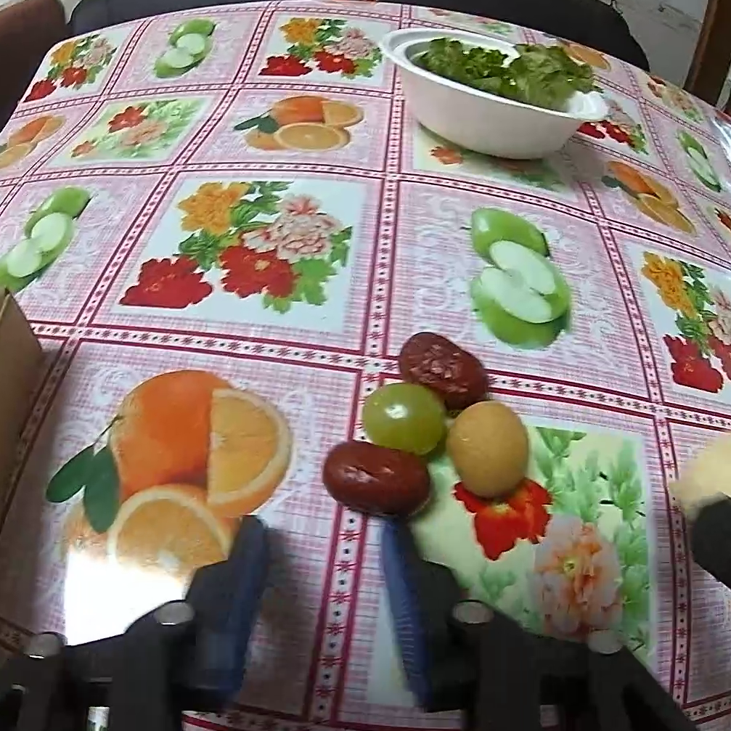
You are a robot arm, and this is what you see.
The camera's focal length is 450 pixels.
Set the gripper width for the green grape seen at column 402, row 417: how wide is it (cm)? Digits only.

2.5

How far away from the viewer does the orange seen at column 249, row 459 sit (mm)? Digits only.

140

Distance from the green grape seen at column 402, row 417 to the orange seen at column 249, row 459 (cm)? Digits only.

5.0

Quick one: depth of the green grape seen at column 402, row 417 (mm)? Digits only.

129

